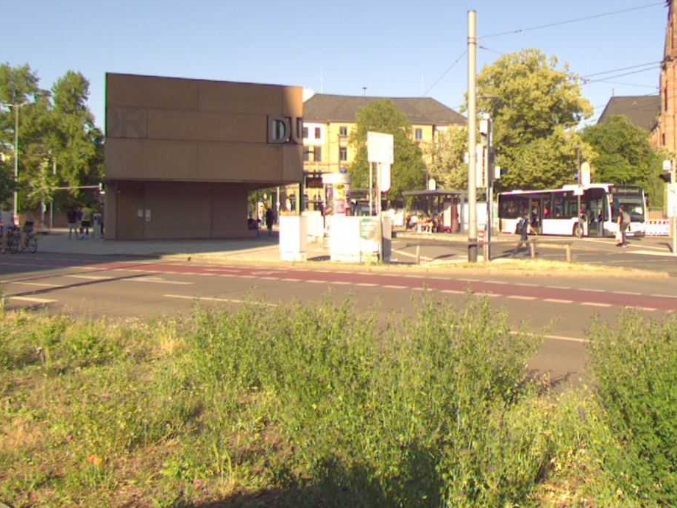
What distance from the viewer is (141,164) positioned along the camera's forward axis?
34.6 meters

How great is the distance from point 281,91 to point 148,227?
951 cm

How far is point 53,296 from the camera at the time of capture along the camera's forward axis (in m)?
14.8

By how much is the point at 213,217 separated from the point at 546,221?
1878 cm

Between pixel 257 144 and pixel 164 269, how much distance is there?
1645 centimetres

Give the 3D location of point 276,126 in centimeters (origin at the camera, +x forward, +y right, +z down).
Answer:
(3649, -301, -618)

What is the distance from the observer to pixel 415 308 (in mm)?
11709

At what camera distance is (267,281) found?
16.4 metres

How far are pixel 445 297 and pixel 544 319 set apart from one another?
281 cm

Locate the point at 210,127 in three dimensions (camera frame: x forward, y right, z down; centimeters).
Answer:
(3546, -600, -591)

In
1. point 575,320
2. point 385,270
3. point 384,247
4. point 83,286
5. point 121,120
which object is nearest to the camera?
point 575,320

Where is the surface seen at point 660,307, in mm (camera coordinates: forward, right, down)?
(11231, 5089, 828)

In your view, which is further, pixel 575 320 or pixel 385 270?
pixel 385 270

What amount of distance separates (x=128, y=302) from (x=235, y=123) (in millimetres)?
23284

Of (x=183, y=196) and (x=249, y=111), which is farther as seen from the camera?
(x=183, y=196)

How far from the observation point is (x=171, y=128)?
34946 mm

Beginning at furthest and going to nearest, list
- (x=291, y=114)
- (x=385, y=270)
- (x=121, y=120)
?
1. (x=291, y=114)
2. (x=121, y=120)
3. (x=385, y=270)

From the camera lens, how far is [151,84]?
34577 mm

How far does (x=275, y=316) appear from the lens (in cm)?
1105

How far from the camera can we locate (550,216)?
42.2 m

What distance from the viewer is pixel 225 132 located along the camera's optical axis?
3562 cm

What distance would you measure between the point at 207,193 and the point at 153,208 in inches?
108
